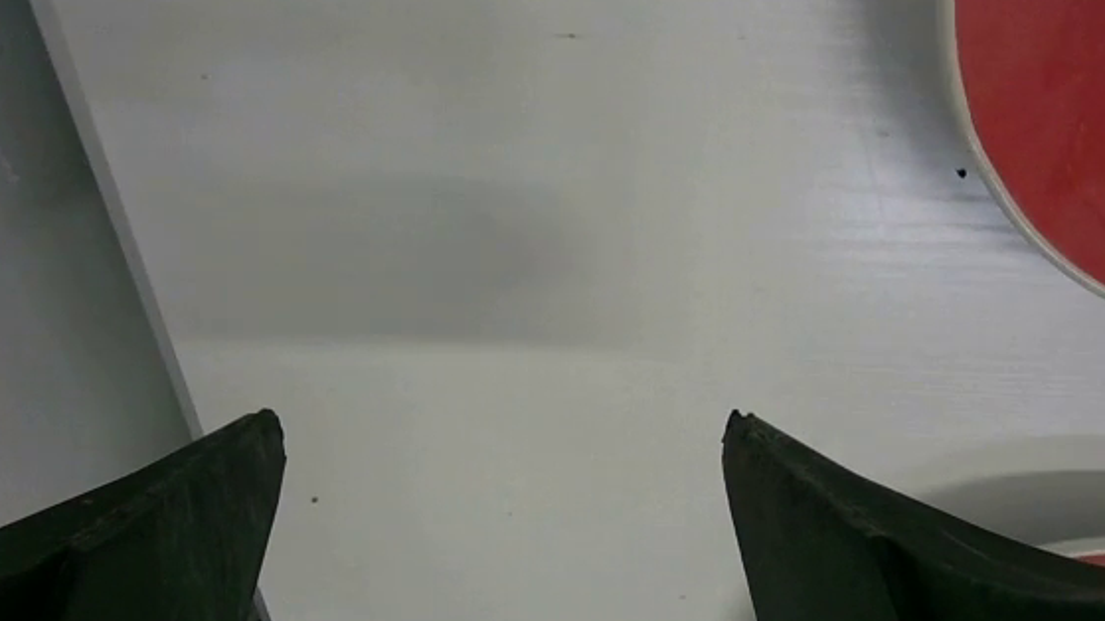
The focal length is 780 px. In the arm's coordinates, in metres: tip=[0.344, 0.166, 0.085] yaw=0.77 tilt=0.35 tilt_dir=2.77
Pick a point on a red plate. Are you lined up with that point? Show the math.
Red plate: pixel (1052, 8)
Spot straight below the gripper: (549, 263)
Error right in the image ≈ 0.098 m
Error up in the image ≈ 0.069 m
Image right, in the arm's axes = (cos(yaw), sin(yaw)) = (cos(0.77), sin(0.77)) = (0.718, 0.696)
Image up, in the arm's axes = (-sin(yaw), cos(yaw)) = (-0.696, 0.718)
Move = error right × image right + error up × image up = 0.098 × (0.718, 0.696) + 0.069 × (-0.696, 0.718) = (0.022, 0.118) m
New position = tip + move = (0.344, 0.166) + (0.022, 0.118) = (0.366, 0.284) m
Length of the move = √(0.022² + 0.118²) = 0.120 m
Lined up (within 0.02 m)? 0.120 ≥ 0.02, so no
